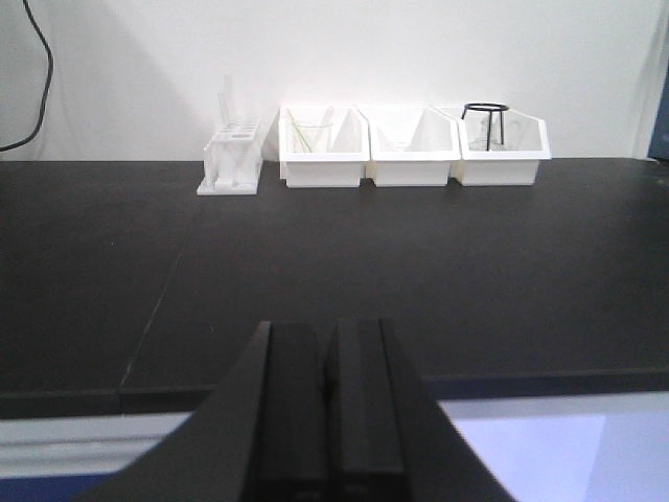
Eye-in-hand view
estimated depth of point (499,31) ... 103.1 centimeters.
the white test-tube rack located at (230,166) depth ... 88.2 centimeters.
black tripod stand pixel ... (484,107)
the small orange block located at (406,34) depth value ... Small orange block not visible.
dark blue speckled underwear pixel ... Not found.
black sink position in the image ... Black sink not found.
